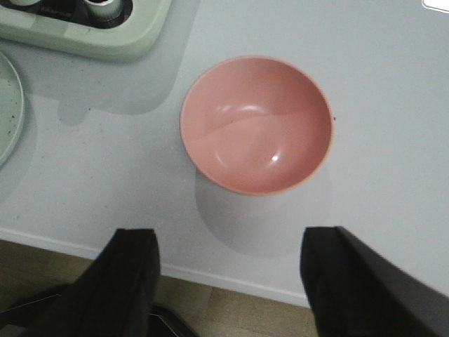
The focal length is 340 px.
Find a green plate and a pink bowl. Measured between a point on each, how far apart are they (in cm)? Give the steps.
Green plate: at (11, 93), depth ≈ 35.8 cm
Pink bowl: at (257, 124), depth ≈ 35.9 cm
Gap across the image ≈ 25.5 cm
Depth gap = 35.9 − 35.8 = 0.1 cm
Total distance = √(gap across the image² + depth gap²) = √(25.5² + 0.1²) = 25.5 cm
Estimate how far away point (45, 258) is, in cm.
107.4
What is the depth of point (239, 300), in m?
1.056
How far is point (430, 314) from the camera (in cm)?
6.8
